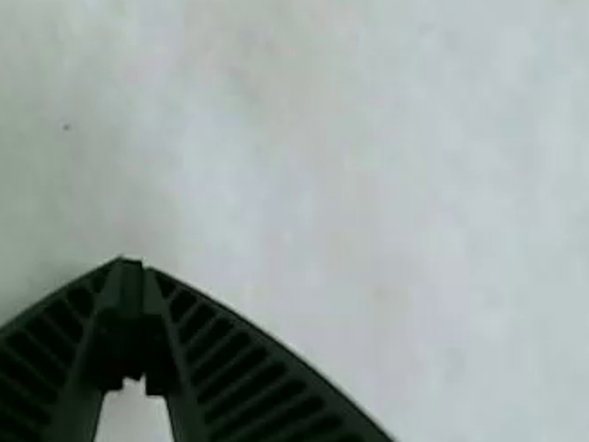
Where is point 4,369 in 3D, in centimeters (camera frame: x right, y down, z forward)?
(-3.6, 1.9, 10.0)

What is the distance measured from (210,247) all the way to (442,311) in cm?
3.8

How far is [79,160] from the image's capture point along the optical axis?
130mm

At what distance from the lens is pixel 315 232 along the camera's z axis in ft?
0.437

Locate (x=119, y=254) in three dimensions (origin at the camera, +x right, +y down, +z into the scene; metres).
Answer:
(-0.029, 0.006, 0.132)

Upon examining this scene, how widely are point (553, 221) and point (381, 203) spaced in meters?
0.026

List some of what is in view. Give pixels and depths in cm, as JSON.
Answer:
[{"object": "bare table", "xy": [363, 8], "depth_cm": 12.9}]

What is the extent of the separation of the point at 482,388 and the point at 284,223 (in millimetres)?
41

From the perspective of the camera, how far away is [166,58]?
0.129 meters

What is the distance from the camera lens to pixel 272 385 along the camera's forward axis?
3.93 inches

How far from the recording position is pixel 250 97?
130 mm

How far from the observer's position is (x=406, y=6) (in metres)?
0.129

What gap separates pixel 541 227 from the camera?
13.4 cm

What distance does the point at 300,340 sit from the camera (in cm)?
13.6

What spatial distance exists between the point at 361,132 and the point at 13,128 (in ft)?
0.187
